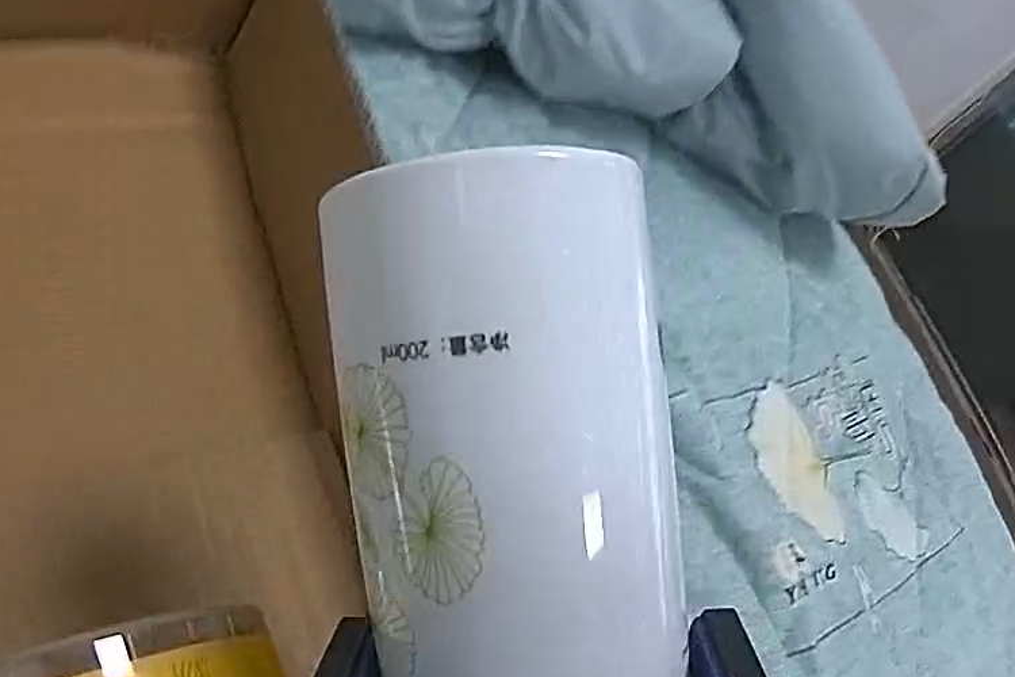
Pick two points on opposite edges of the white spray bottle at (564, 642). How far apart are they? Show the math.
Physical size ≈ 4.1 cm
Opposite edges: (379, 664), (687, 628)
Size in pixels = √((687 − 379)² + (664 − 628)²) = 310 px
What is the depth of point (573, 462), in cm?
9.6
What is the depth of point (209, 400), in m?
0.234
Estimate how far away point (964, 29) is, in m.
1.639
